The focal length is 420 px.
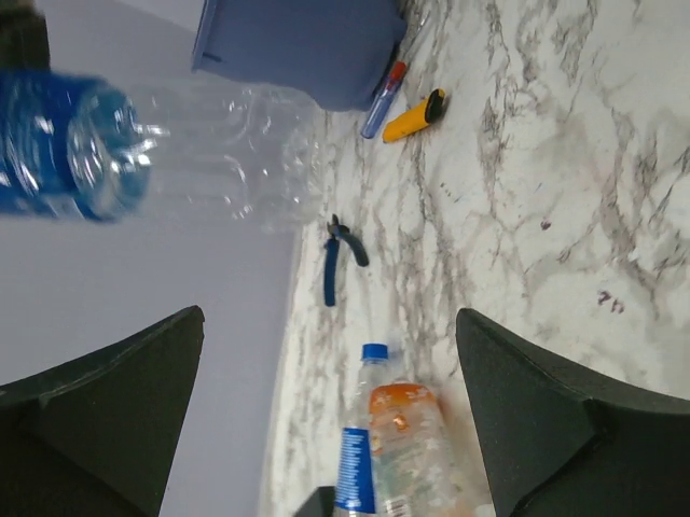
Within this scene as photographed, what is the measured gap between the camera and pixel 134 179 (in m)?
0.177

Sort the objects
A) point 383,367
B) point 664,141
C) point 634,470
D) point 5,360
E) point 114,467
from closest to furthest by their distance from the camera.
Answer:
point 634,470 → point 114,467 → point 664,141 → point 383,367 → point 5,360

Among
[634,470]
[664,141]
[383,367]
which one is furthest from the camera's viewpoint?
[383,367]

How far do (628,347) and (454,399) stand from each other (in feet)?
0.546

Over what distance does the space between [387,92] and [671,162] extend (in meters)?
0.428

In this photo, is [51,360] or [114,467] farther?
[51,360]

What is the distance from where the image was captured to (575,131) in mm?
338

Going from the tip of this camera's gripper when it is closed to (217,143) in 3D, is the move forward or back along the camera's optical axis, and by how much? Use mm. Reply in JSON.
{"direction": "forward", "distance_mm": 24}

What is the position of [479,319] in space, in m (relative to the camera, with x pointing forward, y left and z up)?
(0.129, -0.040, -0.017)

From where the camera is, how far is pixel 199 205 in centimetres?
18.1

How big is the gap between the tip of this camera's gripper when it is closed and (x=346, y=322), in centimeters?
47.1

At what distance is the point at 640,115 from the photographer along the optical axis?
0.293 metres

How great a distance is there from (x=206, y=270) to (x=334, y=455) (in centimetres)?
42.2

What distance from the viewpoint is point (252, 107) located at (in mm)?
172

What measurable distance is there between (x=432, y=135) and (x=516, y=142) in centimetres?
14.2

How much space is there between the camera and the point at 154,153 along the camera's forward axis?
0.174 metres

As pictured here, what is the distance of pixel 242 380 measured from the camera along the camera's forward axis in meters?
0.805

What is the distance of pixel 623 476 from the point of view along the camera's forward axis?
0.062 meters

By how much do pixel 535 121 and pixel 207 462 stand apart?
74.6 centimetres

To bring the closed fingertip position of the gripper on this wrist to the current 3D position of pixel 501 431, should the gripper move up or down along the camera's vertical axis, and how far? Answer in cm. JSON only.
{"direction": "down", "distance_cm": 2.4}

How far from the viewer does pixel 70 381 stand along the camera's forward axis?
0.083 m

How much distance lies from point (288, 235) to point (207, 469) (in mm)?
469

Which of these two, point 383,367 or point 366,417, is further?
point 383,367

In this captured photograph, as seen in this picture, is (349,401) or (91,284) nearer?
(349,401)

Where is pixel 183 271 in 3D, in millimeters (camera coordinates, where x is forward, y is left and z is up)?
(783, 306, -15)

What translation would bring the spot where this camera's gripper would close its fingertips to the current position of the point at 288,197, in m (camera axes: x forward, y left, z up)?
(0.036, 0.020, 0.048)

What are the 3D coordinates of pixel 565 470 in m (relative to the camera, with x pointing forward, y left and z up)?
(0.076, -0.039, -0.038)
